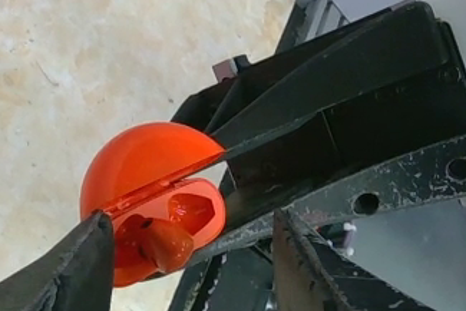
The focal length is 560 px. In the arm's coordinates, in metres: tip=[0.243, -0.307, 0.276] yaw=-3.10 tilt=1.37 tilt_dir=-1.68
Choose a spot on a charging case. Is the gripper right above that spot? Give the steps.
Charging case: pixel (142, 165)
Going straight down, the gripper lands at: (171, 235)
Error right in the image ≈ -0.015 m
Error up in the image ≈ 0.013 m
Image right, in the arm's axes = (cos(yaw), sin(yaw)) = (cos(-3.10), sin(-3.10)) = (-0.999, -0.042)
Image up, in the arm's axes = (-sin(yaw), cos(yaw)) = (0.042, -0.999)
Move = error right · image right + error up · image up = -0.015 · (-0.999, -0.042) + 0.013 · (0.042, -0.999) = (0.016, -0.012) m
Target = tip + move = (0.243, -0.307) + (0.016, -0.012) = (0.259, -0.319) m
Length of the move = √(0.016² + (-0.012)²) = 0.02000 m
Lined up (within 0.02 m)? 0.02000 ≥ 0.02, so no
